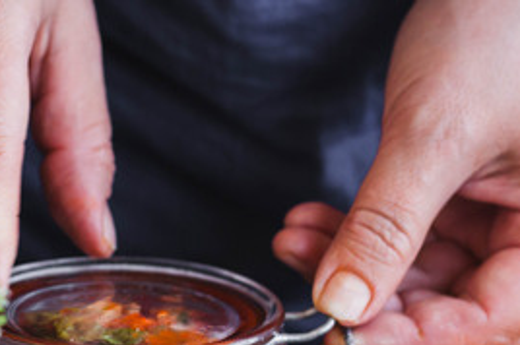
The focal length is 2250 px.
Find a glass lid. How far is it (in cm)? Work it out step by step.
Position in the image: (136, 318)
Endpoints: (8, 316), (282, 320)
Apparent size = √((282 - 8)² + (320 - 316)²) = 274 px
Real size ≈ 7.9 cm
Distance from the camera = focal length × real size / apparent size = 2250 × 7.9 / 274 = 64.9 cm
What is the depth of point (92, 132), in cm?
71.8
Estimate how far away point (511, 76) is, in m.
0.694
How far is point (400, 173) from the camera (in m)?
0.685
